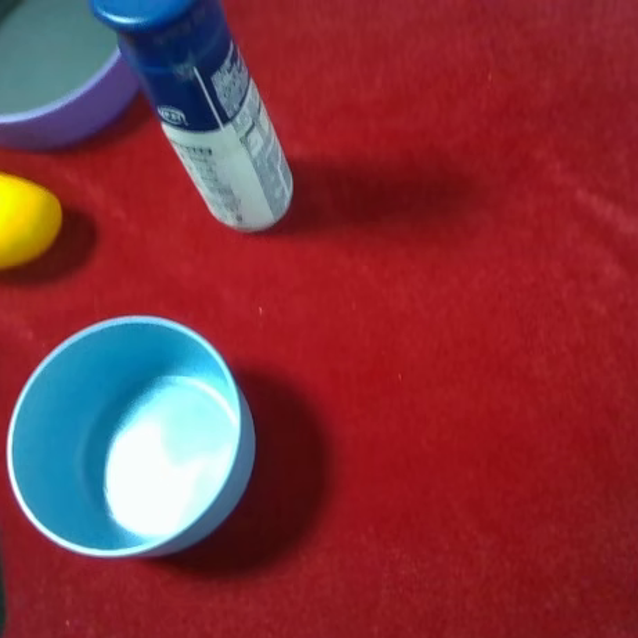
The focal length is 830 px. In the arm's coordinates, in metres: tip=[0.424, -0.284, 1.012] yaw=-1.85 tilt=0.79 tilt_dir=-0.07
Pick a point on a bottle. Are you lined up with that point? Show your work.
Bottle: pixel (177, 42)
Where the gripper would land, going straight down: (430, 629)
Offset right in the picture ≈ -0.076 m
Offset up in the picture ≈ 0.217 m
Picture right, in the arm's axes = (cos(yaw), sin(yaw)) = (cos(-1.85), sin(-1.85)) = (-0.276, -0.961)
Picture up, in the arm's axes = (-sin(yaw), cos(yaw)) = (0.961, -0.276)
Move = offset right × picture right + offset up × picture up = -0.076 × (-0.276, -0.961) + 0.217 × (0.961, -0.276) = (0.230, 0.013) m
Target = tip + move = (0.424, -0.284) + (0.230, 0.013) = (0.654, -0.271) m
Length of the move = √(0.230² + 0.013²) = 0.230 m
Lined up (within 0.02 m)? 0.230 ≥ 0.02, so no
